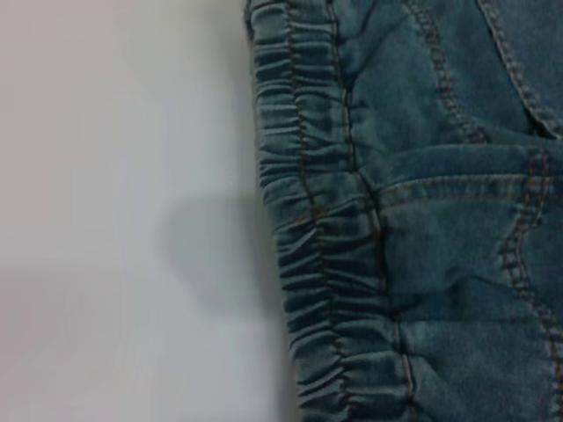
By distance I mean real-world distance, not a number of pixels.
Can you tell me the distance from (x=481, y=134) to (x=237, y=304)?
0.478ft

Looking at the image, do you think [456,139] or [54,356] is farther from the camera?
[456,139]

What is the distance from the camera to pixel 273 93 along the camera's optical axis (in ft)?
0.86

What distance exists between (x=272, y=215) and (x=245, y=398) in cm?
7.8

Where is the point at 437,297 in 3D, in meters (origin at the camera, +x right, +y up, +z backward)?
(0.070, -0.036, -0.231)

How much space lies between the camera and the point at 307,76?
0.27m

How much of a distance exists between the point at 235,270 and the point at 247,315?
0.02m

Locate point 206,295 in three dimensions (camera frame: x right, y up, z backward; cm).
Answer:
(-3.0, -3.6, -23.1)

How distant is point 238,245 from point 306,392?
0.07 m

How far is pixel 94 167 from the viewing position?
0.25 meters

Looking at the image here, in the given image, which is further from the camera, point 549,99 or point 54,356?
point 549,99

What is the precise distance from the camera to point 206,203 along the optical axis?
0.812ft

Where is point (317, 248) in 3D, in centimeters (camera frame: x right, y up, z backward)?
(1.8, -1.5, -23.3)

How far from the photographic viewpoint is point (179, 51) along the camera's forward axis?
0.914ft

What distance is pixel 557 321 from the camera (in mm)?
229

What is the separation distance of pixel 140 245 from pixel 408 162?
127 mm

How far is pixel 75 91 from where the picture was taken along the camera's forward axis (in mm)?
264

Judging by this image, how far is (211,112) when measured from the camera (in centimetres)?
26.7

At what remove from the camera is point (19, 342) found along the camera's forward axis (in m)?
0.22
